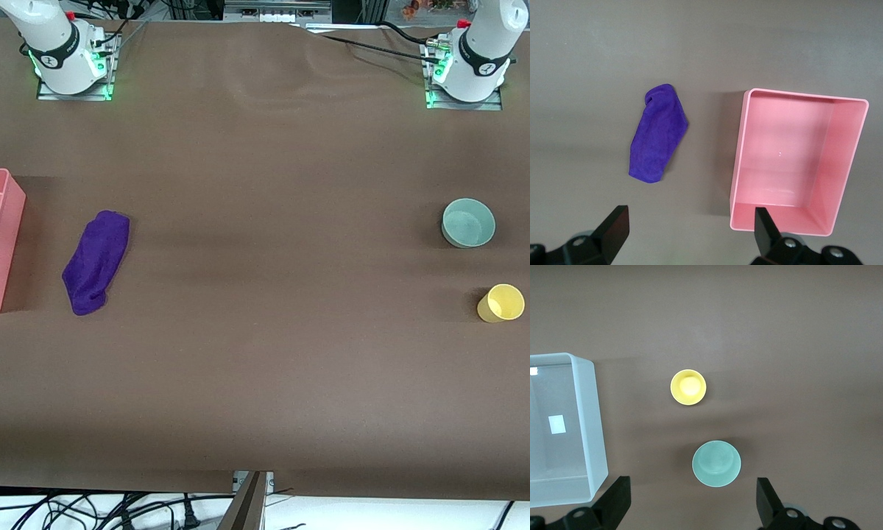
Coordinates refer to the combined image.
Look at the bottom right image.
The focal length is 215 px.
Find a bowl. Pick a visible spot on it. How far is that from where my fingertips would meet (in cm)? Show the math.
Where the fingertips would meet: pixel (694, 480), depth ≈ 16.4 cm
Bowl: pixel (717, 462), depth ≈ 56.7 cm
Ahead = object depth − fingertip depth = 56.7 − 16.4 = 40.3 cm
Right of the fingertips ≈ 3.4 cm
Down from the fingertips ≈ 10.5 cm
Total distance = √(ahead² + right² + down²) = √(40.3² + 3.4² + 10.5²) = 41.8 cm
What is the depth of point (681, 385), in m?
0.531
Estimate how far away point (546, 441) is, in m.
0.542
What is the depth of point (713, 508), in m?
0.583
